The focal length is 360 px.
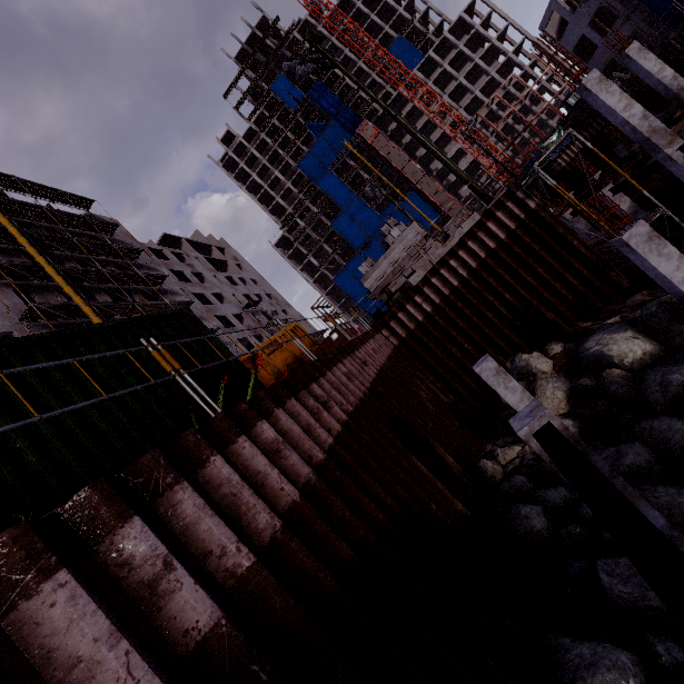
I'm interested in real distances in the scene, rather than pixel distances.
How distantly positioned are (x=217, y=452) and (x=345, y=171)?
273ft

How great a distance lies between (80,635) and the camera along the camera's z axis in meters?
1.83

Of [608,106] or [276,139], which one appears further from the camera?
[276,139]

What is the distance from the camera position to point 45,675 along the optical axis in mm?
1733

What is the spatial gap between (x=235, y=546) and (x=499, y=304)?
45.8ft

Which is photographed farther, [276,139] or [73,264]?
[276,139]

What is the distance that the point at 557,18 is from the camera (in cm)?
3992

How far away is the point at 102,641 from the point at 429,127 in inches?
3396

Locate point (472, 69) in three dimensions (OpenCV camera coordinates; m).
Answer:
(24.76, -51.85, 67.40)

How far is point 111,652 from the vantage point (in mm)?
1855

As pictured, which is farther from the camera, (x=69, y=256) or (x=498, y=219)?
(x=69, y=256)

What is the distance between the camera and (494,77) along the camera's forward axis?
214ft

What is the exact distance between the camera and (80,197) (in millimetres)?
37185

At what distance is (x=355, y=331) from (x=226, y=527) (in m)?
48.8

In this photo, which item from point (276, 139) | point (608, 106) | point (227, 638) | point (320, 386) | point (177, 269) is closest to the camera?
point (227, 638)

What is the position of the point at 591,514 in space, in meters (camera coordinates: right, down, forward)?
(5.18, 3.58, 7.43)

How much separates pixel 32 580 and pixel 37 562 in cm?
8

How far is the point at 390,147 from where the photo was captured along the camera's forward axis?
68.2 metres

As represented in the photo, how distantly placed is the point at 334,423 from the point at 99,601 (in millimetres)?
3882

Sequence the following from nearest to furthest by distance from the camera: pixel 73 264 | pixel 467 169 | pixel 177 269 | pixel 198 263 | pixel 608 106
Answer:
pixel 608 106
pixel 73 264
pixel 177 269
pixel 198 263
pixel 467 169

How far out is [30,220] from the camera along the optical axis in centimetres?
3094

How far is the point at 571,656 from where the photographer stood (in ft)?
15.6

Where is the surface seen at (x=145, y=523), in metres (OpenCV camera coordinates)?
(-1.37, 1.26, 2.48)
